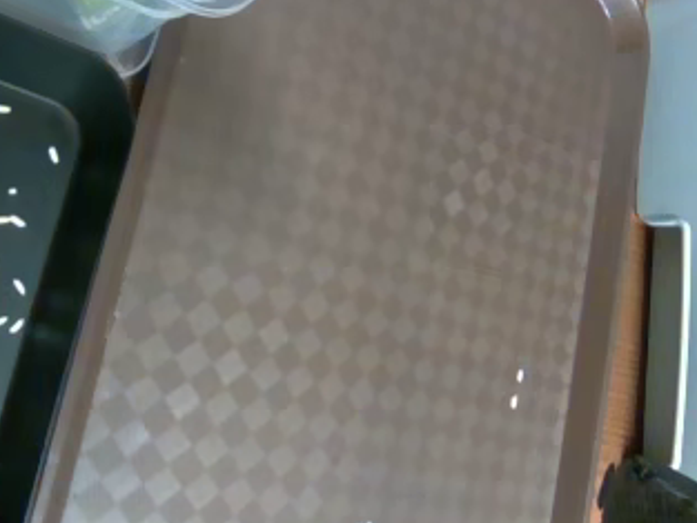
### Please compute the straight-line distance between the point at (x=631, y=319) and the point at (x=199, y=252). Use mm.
Looks like 291 mm.

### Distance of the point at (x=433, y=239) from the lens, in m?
That's 0.378 m.

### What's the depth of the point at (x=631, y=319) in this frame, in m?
Around 0.466 m.

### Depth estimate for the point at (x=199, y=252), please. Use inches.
About 12.0 in from the camera.

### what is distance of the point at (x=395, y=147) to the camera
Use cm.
About 36.6 cm.

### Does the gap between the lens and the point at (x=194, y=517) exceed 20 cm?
yes

